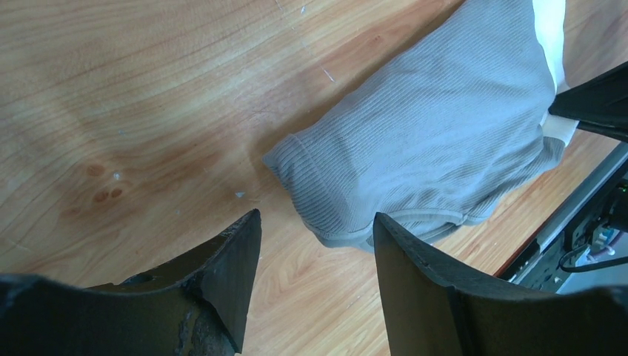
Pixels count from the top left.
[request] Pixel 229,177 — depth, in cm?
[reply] 14.9 cm.
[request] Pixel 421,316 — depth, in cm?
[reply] 8.1 cm.
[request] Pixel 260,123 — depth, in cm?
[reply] 14.9 cm.
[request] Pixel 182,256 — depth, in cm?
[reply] 9.2 cm.
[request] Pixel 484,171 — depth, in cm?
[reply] 22.3 cm.
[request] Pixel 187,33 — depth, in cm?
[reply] 12.2 cm.
